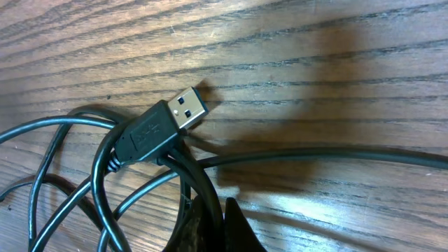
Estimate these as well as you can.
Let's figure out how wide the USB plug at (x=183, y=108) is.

About 1.7cm.

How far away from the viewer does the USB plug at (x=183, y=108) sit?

It's 8.4cm away.

